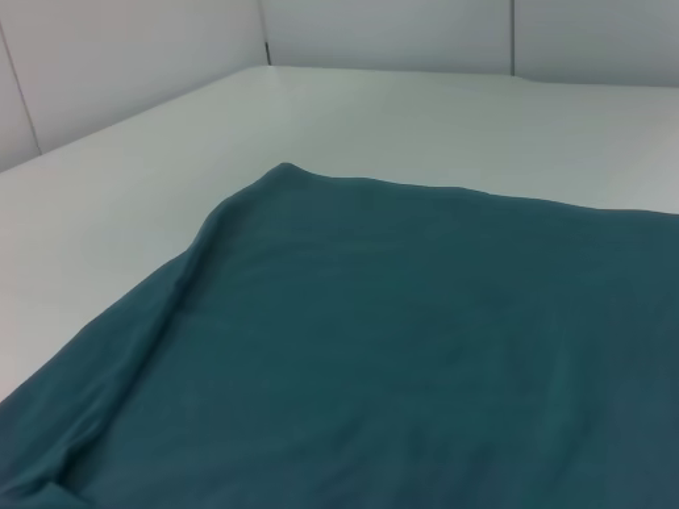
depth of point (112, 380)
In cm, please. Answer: 45.5
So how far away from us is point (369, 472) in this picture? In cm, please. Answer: 36.2
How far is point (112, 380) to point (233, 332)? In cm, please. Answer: 7.6
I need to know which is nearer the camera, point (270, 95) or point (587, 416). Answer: point (587, 416)
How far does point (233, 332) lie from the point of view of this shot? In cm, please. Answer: 49.0
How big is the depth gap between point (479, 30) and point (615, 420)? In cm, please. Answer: 55.8
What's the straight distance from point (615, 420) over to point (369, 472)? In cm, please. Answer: 11.9
